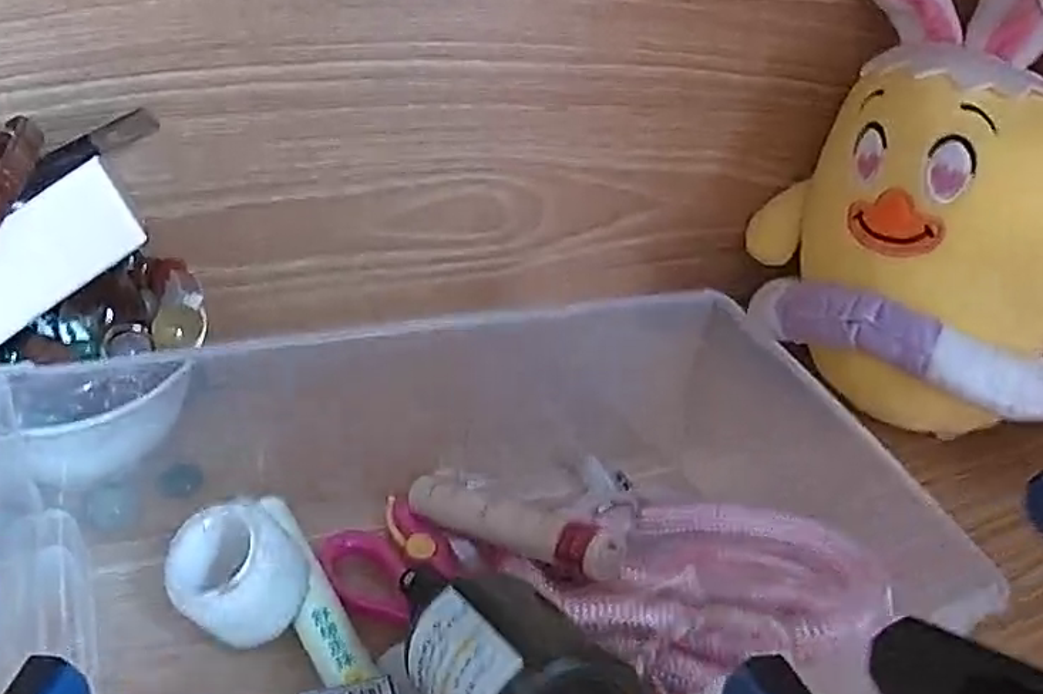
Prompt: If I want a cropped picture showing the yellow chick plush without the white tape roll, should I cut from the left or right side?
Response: Left.

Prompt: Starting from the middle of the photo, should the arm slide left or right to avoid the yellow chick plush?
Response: Left.

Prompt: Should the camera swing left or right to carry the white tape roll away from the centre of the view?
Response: Right.

